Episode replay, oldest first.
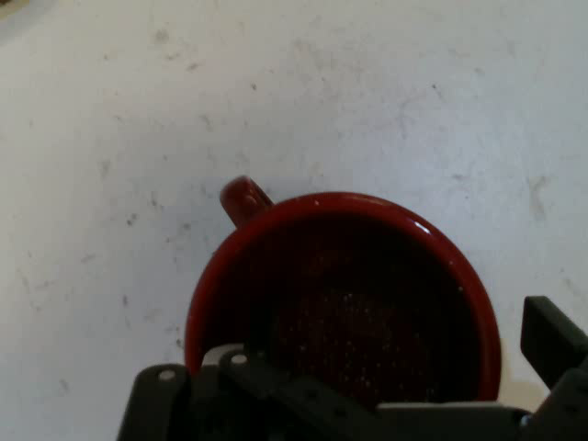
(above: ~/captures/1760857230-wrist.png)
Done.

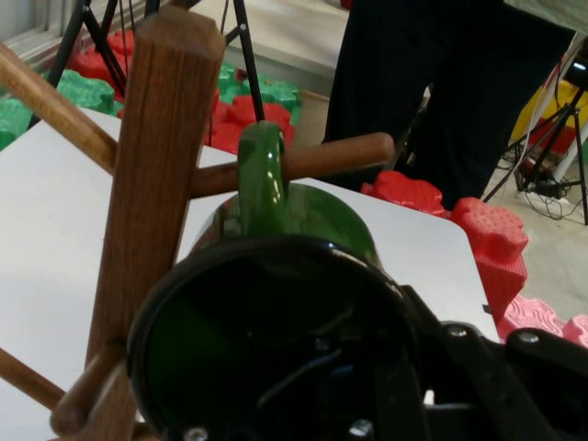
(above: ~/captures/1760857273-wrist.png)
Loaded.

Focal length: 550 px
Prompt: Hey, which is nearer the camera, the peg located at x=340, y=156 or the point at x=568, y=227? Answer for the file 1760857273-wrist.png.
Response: the peg located at x=340, y=156

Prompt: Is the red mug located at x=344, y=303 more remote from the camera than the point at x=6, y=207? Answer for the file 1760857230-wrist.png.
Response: nope

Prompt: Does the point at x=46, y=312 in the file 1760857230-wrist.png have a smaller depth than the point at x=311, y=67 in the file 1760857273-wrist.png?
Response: yep

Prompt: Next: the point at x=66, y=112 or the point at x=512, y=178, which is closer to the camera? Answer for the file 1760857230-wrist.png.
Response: the point at x=512, y=178

